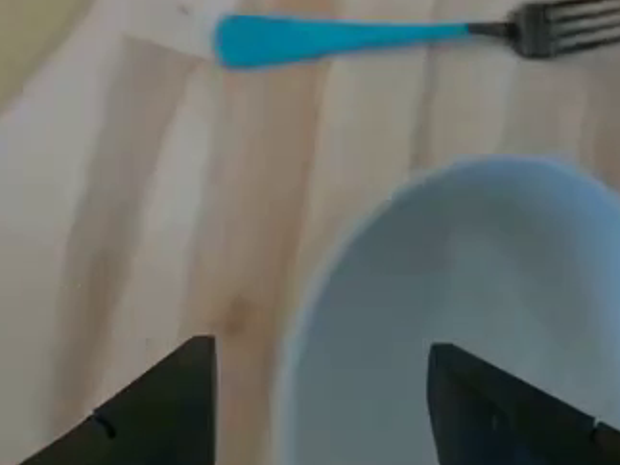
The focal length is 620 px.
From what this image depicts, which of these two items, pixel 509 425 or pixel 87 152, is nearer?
pixel 509 425

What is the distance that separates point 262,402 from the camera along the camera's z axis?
0.831 feet

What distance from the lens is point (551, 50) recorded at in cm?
30.9

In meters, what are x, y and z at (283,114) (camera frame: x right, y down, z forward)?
(-0.011, -0.048, 0.257)

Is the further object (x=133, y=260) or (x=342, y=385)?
(x=342, y=385)

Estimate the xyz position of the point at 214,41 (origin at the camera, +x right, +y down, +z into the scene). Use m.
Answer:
(-0.038, -0.075, 0.246)

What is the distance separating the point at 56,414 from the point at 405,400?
0.149 m

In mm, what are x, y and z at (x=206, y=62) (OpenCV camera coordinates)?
(-41, -66, 244)

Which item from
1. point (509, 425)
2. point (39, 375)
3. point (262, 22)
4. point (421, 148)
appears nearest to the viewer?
point (509, 425)

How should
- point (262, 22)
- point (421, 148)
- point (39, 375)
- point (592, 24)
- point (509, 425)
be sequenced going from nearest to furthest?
1. point (509, 425)
2. point (39, 375)
3. point (262, 22)
4. point (421, 148)
5. point (592, 24)

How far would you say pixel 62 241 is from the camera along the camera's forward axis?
22.4 centimetres

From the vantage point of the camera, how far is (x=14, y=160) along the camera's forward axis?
21.7 cm

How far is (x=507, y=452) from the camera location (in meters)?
0.078

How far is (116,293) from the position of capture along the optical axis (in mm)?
231

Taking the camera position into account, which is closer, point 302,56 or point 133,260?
point 133,260

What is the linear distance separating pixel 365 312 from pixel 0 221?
150 millimetres

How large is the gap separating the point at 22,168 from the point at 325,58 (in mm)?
129

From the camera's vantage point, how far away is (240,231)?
0.250m

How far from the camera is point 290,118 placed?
25.8 cm

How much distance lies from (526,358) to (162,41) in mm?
218

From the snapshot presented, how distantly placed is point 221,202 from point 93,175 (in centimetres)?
5.0

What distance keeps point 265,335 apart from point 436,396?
15.8 centimetres

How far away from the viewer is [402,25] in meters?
0.277
